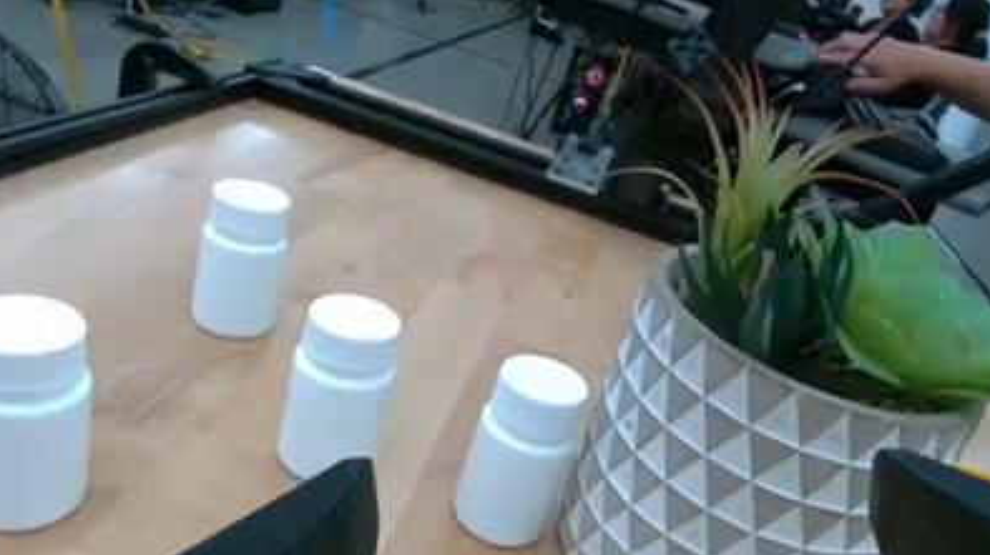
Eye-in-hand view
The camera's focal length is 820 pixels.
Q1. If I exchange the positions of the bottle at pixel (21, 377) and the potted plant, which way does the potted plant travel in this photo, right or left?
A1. left

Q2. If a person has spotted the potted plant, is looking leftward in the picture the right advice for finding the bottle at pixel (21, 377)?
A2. yes

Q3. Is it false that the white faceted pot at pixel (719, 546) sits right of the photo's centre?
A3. no

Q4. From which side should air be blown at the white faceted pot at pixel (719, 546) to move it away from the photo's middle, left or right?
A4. left

